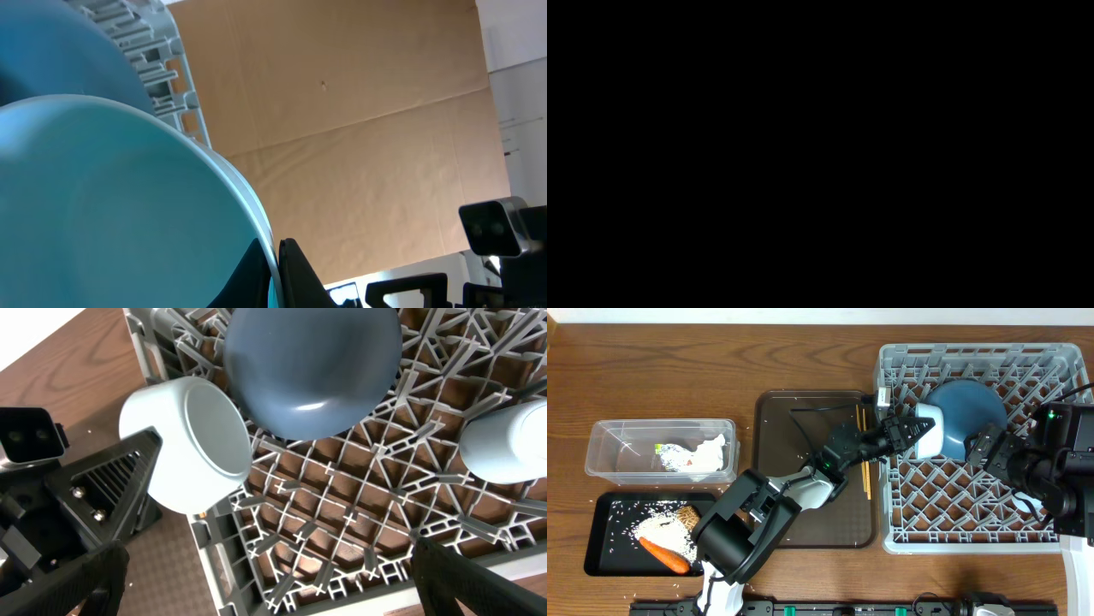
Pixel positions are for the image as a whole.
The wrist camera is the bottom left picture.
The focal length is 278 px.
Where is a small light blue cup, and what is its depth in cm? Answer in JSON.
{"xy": [504, 440], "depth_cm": 22.2}
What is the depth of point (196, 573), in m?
0.411
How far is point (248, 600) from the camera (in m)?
0.346
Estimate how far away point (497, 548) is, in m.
0.296
